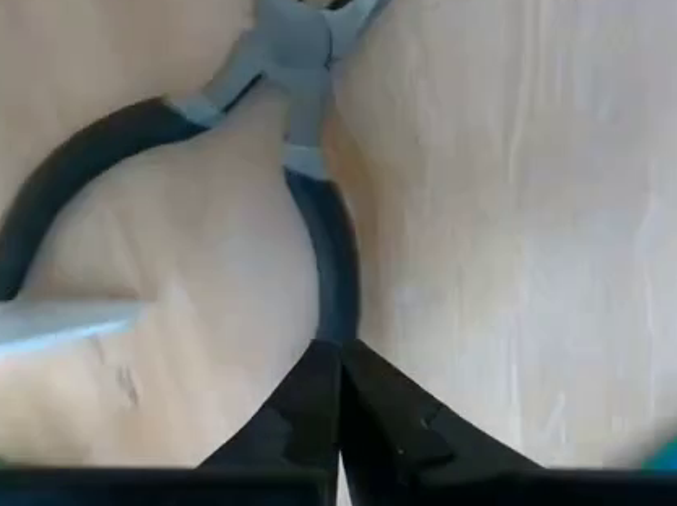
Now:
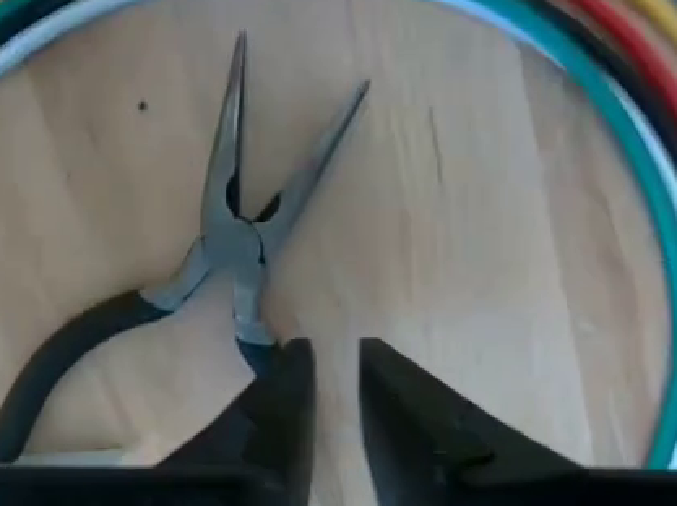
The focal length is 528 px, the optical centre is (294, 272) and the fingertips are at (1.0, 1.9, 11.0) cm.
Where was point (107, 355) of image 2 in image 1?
[123, 177]
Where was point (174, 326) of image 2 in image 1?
[209, 142]
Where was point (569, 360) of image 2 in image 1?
out of view
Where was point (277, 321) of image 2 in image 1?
[337, 148]
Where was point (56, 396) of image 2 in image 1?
[59, 226]
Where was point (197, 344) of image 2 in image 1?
[236, 168]
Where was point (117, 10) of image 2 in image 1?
out of view
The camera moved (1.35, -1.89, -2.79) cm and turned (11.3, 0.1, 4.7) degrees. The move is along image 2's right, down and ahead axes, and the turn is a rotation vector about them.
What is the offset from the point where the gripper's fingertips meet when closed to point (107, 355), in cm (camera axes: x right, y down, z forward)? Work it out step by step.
Match in image 1: (123, 177)
Lens distortion: small
With the camera's turn undone = (123, 177) rotated by (-11.3, -0.1, -4.7) degrees = (121, 296)
Disparity in y = 296 - 355 = -59 px
Pixels from centre = 296 - 272 = 24 px
Depth = (focal length · move down - pixels from centre · move ahead) / disparity = (528 · (-1.89) - 24 · (-2.79)) / (-59) = (-997.92 - (-66.96)) / (-59) = -930.96 / (-59) = 15.8 cm
Right of the camera = (x - centre x) · depth / focal length = (107 - 294) · 15.8 / 528 = -5.6 cm
Down from the camera = (y - centre y) · depth / focal length = (355 - 272) · 15.8 / 528 = 2.5 cm
Offset = (right, down, depth) - fingertips = (-5.6, 2.5, 15.8) - (1.0, 1.9, 11.0) = (-6.6, 0.6, 4.8) cm
Would closing now pinch that exact spot? no
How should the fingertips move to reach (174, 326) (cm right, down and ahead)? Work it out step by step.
Match in image 1: (209, 142)
Lens distortion: small
With the camera's turn undone = (209, 142) rotated by (-11.3, -0.1, -4.7) degrees = (204, 256)
Disparity in y = 256 - 326 = -70 px
Pixels from centre = 256 - 272 = -16 px
Depth = (focal length · move down - pixels from centre · move ahead) / disparity = (528 · (-1.89) - (-16) · (-2.79)) / (-70) = (-997.92 - 44.64) / (-70) = -1042.56 / (-70) = 14.9 cm
Right of the camera = (x - centre x) · depth / focal length = (174 - 294) · 14.9 / 528 = -3.4 cm
Down from the camera = (y - centre y) · depth / focal length = (326 - 272) · 14.9 / 528 = 1.5 cm
Offset = (right, down, depth) - fingertips = (-3.4, 1.5, 14.9) - (1.0, 1.9, 11.0) = (-4.4, -0.4, 3.9) cm
Would closing now pinch that exact spot? no
